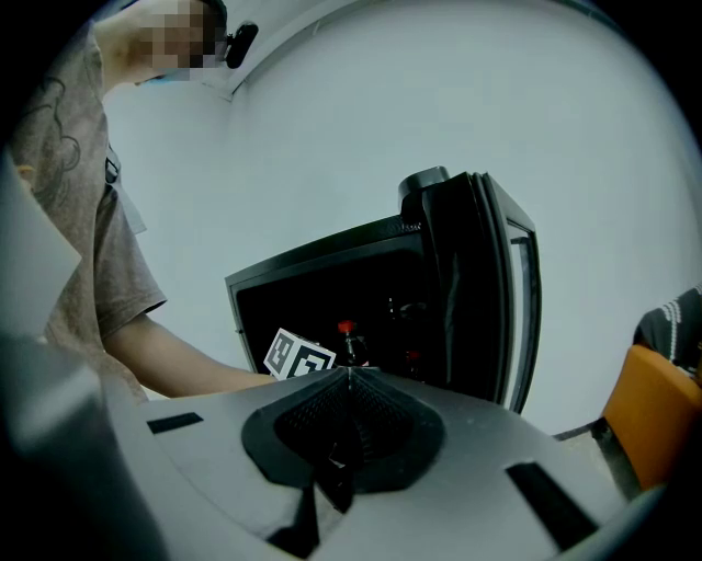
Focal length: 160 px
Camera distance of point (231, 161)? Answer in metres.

I'd estimate 0.806m.

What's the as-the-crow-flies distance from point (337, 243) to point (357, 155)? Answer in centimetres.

~56.9cm

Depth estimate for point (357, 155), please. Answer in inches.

I'd say 21.4in.

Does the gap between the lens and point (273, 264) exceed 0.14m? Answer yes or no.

yes

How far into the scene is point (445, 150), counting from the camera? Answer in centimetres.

The depth is 42.8cm.

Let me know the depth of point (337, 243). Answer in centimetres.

18.9cm from the camera.

